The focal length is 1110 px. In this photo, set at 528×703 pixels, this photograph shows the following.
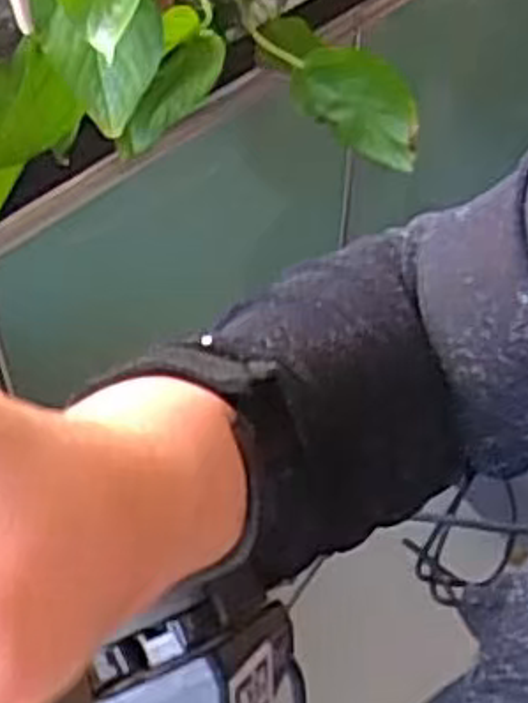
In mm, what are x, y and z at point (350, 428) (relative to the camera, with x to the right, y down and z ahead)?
(25, 22, 319)

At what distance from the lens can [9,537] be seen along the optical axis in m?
0.169

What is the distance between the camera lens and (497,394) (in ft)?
1.165

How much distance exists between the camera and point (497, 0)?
141.7 centimetres

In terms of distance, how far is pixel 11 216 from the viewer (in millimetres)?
743

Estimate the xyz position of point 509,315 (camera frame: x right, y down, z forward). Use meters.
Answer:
(0.075, -0.011, 0.335)

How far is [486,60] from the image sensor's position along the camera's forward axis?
147.1 centimetres

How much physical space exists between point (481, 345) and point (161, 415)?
0.142 metres

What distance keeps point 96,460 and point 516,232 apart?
6.78 inches

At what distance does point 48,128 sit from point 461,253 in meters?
0.302

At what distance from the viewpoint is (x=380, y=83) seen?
66.7cm

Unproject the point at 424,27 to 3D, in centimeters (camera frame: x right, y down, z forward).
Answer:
(21.0, -42.2, 142.4)

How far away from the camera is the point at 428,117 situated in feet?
5.017

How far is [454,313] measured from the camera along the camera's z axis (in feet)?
1.155

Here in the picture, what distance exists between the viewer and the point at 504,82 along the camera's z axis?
1515mm
